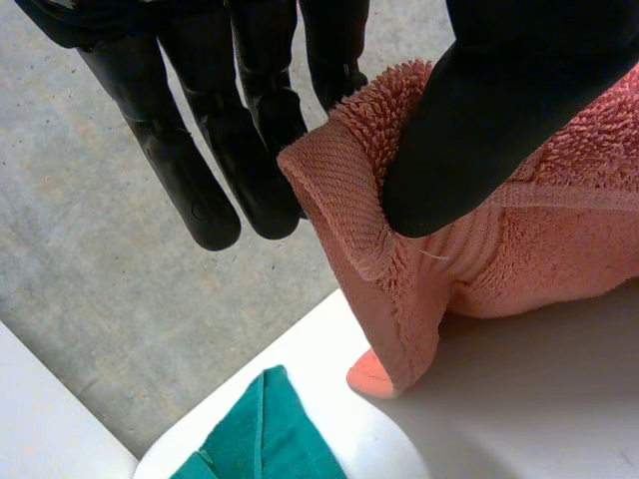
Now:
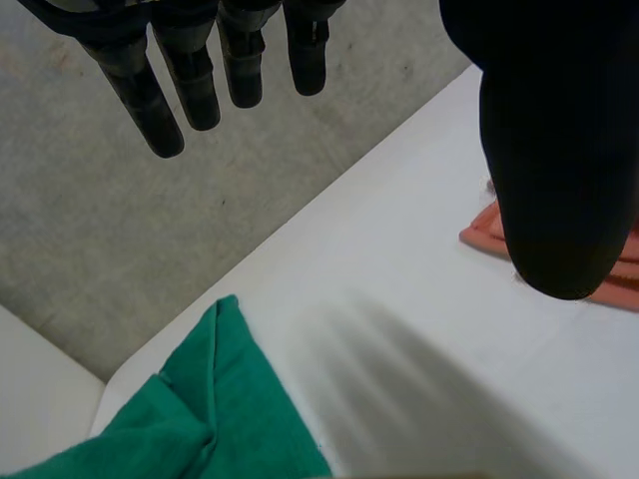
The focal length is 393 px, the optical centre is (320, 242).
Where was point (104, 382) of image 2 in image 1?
[137, 459]
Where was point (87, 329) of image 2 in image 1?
[126, 397]
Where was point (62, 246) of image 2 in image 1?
[112, 308]
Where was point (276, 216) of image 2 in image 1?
[326, 282]
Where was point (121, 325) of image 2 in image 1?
[161, 395]
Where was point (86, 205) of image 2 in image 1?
[140, 267]
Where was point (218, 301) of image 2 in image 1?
[265, 372]
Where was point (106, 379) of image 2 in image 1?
[139, 455]
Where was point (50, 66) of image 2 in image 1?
[123, 137]
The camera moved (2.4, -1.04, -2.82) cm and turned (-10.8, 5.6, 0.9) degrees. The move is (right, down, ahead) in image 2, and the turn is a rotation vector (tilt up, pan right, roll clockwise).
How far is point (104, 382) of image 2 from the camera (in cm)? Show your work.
Same point in image 1: (137, 459)
Lens distortion: small
Without the rotation = (137, 459) rotated by (10.8, -5.6, -0.9) degrees = (108, 381)
Shift in x = 108 - 104 = 4 px, too small to triangulate
Depth ≈ 67.4 cm
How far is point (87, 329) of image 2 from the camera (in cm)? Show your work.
Same point in image 1: (126, 397)
Lens distortion: small
Without the rotation = (126, 397) rotated by (10.8, -5.6, -0.9) degrees = (90, 325)
Shift in y = 325 - 329 = -4 px, too small to triangulate
Depth ≈ 65.2 cm
